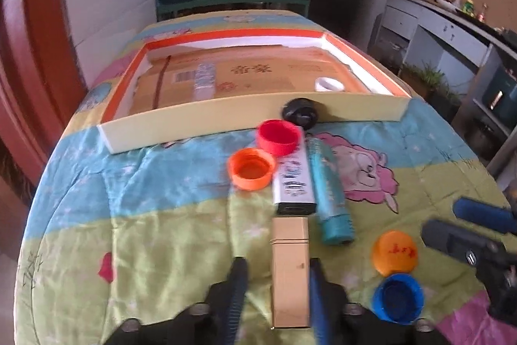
<question>At a constant speed, which of the blue cap at (x=397, y=297) or the black cap at (x=300, y=112) would the camera reach sooner if heading straight for it?</question>
<answer>The blue cap</answer>
<question>If the red cap at (x=278, y=136) and the blue cap at (x=397, y=297) were swept leftward together in the camera's view, which of the red cap at (x=278, y=136) or the blue cap at (x=397, y=297) would be at the back, liable to be bumped from behind?</question>
<answer>The blue cap</answer>
<question>Suppose scene points in front of the lens get negative z values. Which object's z is the maximum of the two, the blue cap at (x=397, y=297) or the white tape roll?</question>
<answer>The blue cap</answer>
<question>Trimming the image from the bottom edge upward, which of the teal tube or the blue cap at (x=397, y=297) stays visible longer?</question>
<answer>The teal tube</answer>
<question>Which direction, left or right from the camera's perspective, does the red cap at (x=278, y=136) travel if someone pushes it directly toward the blue cap at (x=397, y=297)?</question>
<answer>Right</answer>
